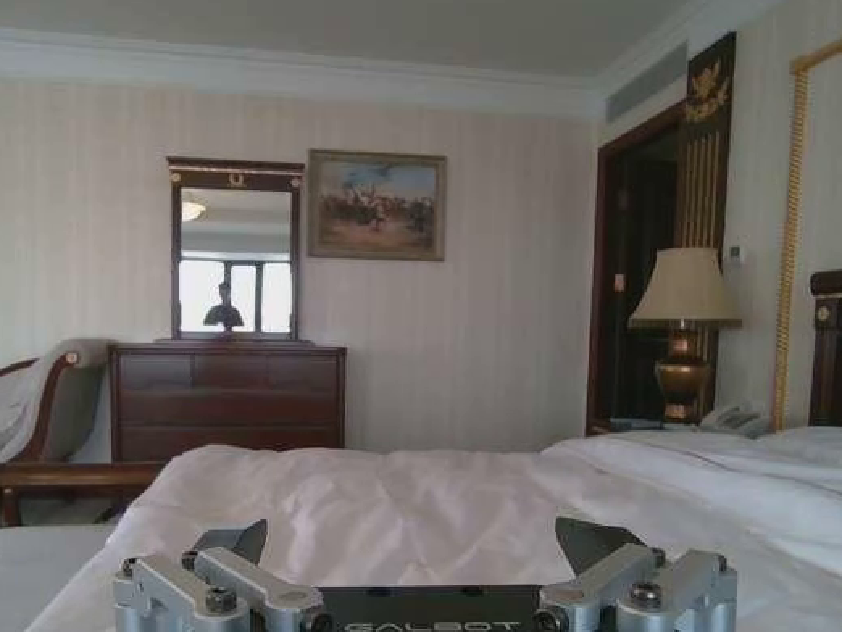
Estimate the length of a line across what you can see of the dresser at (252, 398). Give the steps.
Real size ≈ 112.6 cm
Opposite edges: (112, 402), (343, 397)
Size in pixels = sqrt((343 - 112)^2 + (402 - 397)^2) = 231 px
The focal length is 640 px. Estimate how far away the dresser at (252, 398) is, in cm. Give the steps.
Distance from the camera = focal length * real size / size in pixels = 640 * 112.6 / 231 = 312.0 cm
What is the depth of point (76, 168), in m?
3.42
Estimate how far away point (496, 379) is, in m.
3.90
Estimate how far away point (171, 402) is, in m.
3.13
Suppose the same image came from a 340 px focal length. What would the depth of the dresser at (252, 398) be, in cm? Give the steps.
Distance from the camera = focal length * real size / size in pixels = 340 * 112.6 / 231 = 165.7 cm
